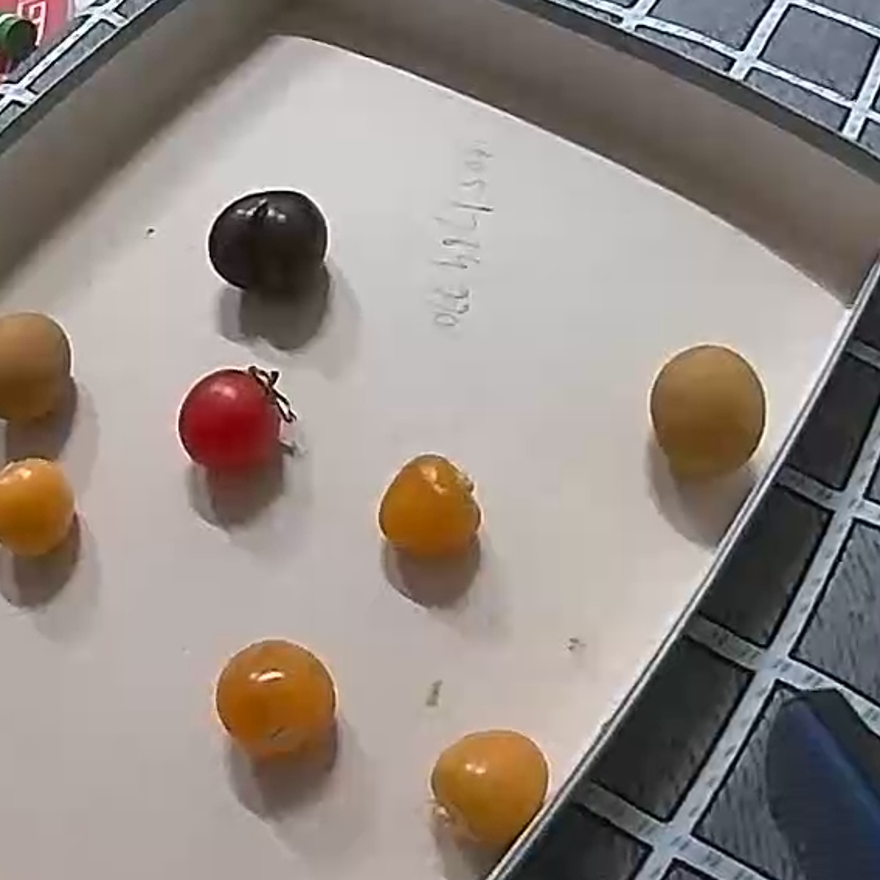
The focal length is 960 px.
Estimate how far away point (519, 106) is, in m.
0.26
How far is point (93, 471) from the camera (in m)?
0.23
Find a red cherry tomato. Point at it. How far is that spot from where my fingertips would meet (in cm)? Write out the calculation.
Where the fingertips would meet: at (371, 694), depth ~ 12.9 cm
Red cherry tomato: at (235, 416), depth ~ 20.6 cm
Forward = object depth - fingertip depth = 20.6 - 12.9 = 7.7 cm
Right of the fingertips ~ -2.9 cm
Down from the fingertips ~ -4.0 cm
Distance = sqrt(forward**2 + right**2 + down**2) = sqrt(7.7**2 + (-2.9)**2 + (-4.0)**2) = 9.1 cm
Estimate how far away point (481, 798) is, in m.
0.17
